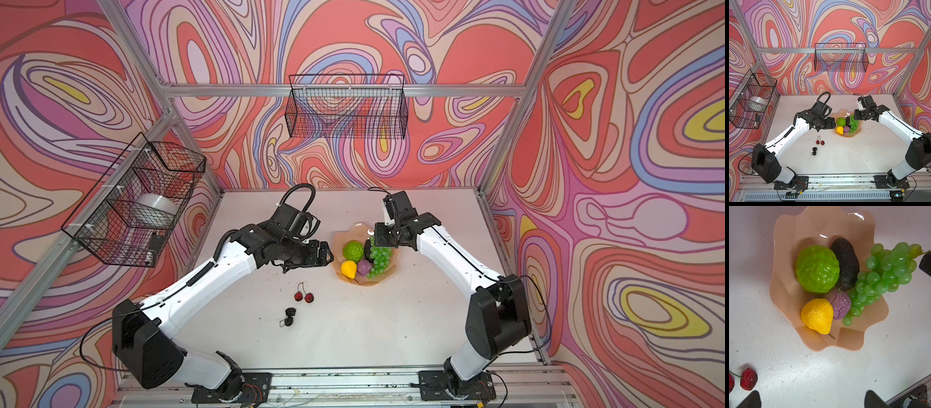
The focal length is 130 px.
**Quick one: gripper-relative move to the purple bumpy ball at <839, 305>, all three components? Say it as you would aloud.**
Right: two inches, up: zero inches, forward: seven inches.

